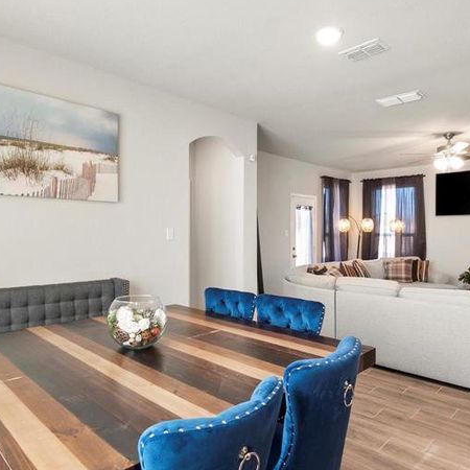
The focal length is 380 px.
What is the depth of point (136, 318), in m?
1.825
